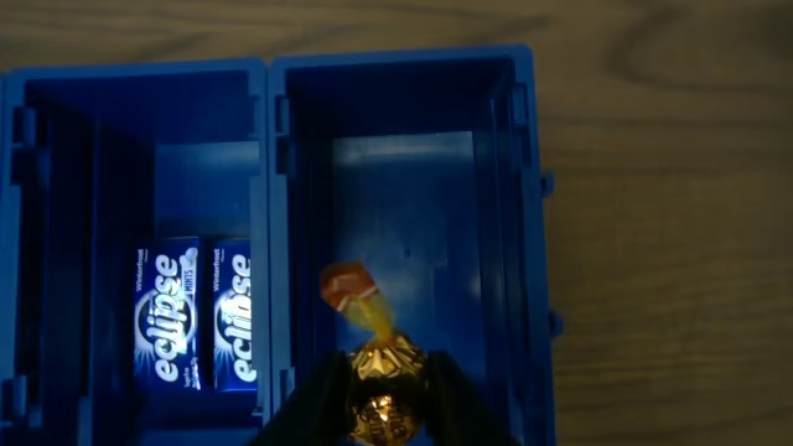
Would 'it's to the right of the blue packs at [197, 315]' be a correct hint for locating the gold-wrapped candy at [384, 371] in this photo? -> yes
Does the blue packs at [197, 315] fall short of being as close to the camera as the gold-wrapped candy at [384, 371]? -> yes
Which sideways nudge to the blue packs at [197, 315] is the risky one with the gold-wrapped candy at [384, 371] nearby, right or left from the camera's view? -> right
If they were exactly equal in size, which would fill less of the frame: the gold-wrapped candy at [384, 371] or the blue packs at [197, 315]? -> the blue packs
